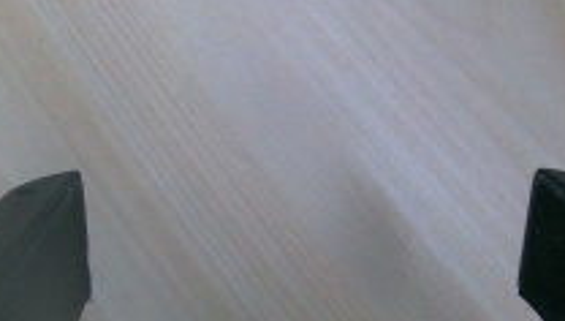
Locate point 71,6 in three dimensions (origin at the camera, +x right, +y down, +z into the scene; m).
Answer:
(-0.059, -0.043, 0.162)

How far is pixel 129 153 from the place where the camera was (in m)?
0.160

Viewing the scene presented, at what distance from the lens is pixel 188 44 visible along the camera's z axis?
0.530 ft

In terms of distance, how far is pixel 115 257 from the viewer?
15.9cm

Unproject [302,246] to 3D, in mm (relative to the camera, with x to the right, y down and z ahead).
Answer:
(5, 23, 159)

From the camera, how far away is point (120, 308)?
15.8 centimetres

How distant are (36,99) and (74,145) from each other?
1.7 centimetres

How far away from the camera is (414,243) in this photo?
0.160 m

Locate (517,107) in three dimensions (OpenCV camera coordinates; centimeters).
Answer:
(6.3, -1.4, 16.2)

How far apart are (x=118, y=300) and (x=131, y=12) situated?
79 millimetres

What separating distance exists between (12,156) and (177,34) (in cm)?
5.7

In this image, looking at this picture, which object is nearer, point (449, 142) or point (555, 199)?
point (555, 199)

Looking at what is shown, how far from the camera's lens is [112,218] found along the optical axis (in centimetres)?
15.9

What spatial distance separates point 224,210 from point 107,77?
1.92 inches

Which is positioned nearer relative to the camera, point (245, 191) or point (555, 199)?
point (555, 199)

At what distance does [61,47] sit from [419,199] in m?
0.107

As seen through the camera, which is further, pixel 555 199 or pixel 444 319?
pixel 444 319

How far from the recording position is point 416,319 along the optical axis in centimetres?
15.9

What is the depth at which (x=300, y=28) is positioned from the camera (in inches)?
6.39

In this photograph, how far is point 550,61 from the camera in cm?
16.3

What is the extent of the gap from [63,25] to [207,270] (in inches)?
3.09
